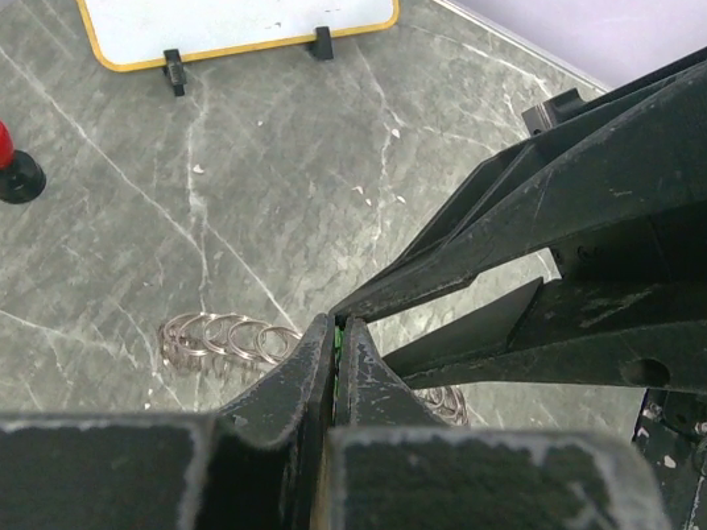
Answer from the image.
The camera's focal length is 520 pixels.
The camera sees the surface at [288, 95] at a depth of 0.51 m.
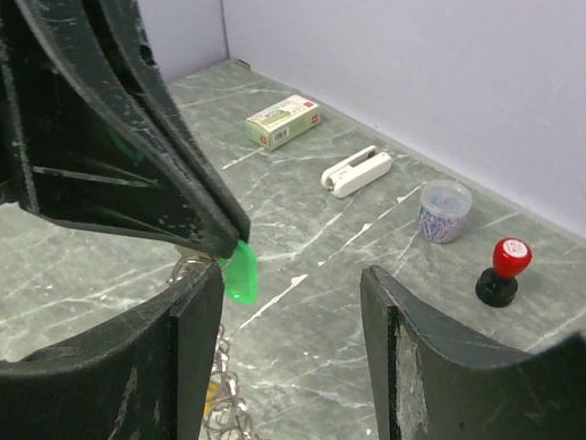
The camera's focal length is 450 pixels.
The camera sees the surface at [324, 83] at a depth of 0.78 m.
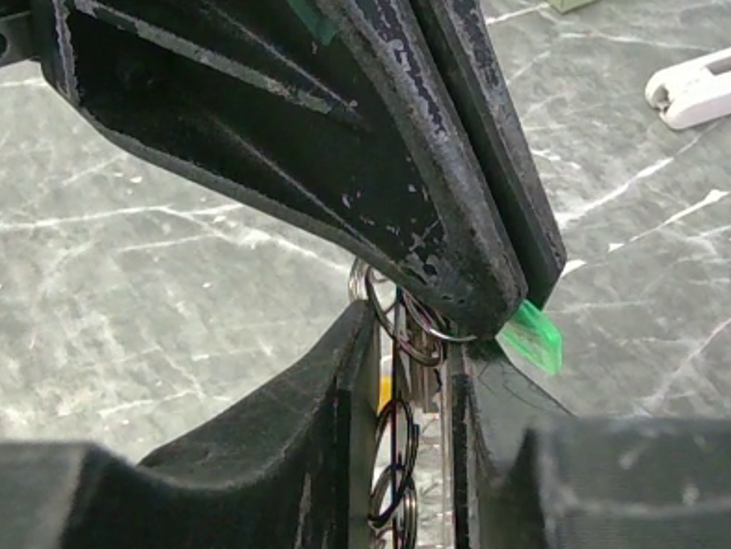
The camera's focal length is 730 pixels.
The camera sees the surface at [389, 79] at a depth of 0.09 m.
